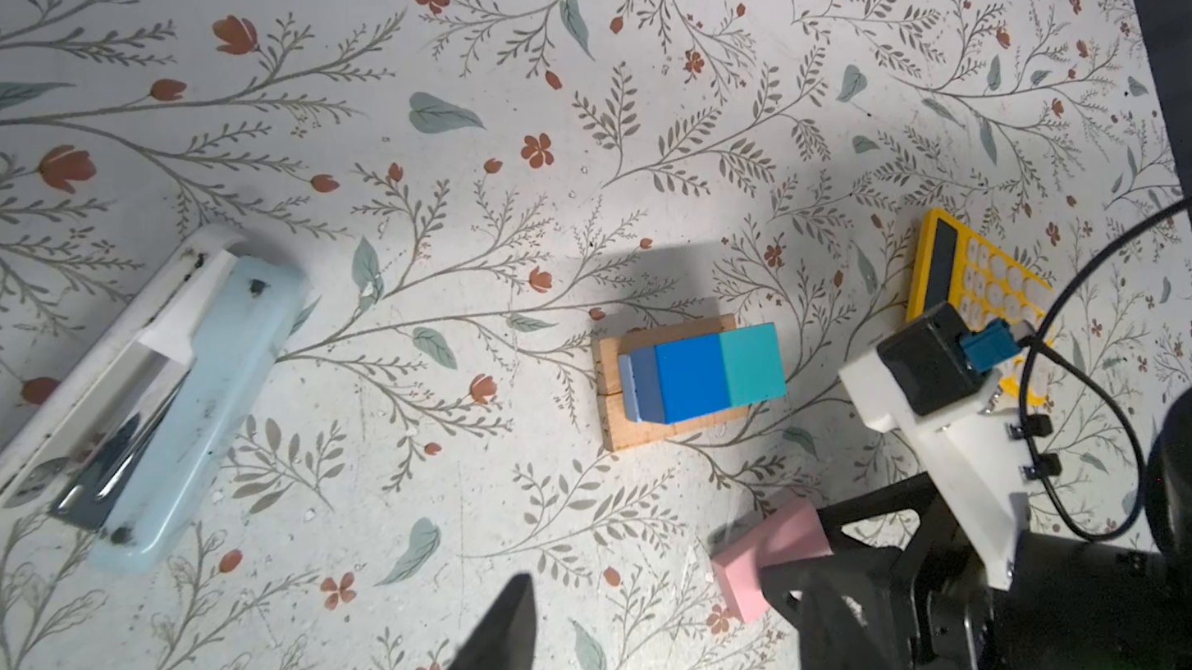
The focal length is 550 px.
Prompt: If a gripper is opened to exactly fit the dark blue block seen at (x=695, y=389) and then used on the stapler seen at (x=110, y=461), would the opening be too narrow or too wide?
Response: too narrow

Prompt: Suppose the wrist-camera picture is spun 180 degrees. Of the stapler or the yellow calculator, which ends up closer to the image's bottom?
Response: the yellow calculator

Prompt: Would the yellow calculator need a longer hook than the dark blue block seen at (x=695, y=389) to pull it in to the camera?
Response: yes

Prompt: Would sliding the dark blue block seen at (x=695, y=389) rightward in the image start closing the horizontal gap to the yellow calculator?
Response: yes

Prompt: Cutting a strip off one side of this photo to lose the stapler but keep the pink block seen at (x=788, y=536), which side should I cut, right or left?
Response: left

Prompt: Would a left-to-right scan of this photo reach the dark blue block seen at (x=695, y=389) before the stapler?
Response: no

